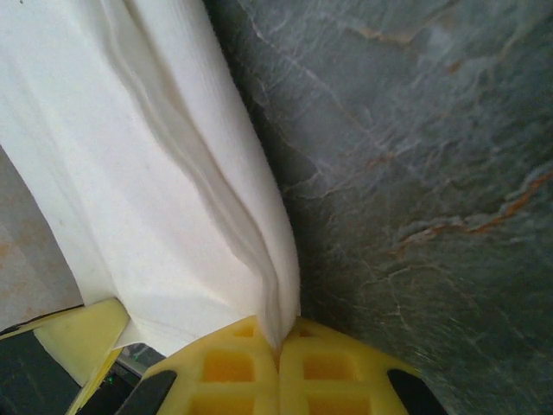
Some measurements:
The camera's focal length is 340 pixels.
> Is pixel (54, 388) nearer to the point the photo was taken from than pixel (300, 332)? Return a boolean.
False
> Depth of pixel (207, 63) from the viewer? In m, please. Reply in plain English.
0.066 m, roughly.
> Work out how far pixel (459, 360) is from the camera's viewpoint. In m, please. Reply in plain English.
I'd estimate 0.067 m.
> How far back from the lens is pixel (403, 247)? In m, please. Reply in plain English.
Close to 0.063 m.
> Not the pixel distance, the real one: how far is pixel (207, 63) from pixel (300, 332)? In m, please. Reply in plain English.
0.063 m
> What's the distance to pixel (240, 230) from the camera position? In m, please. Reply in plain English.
Pixel (240, 230) sits about 0.079 m away.
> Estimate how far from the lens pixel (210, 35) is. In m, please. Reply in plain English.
The depth is 0.066 m.
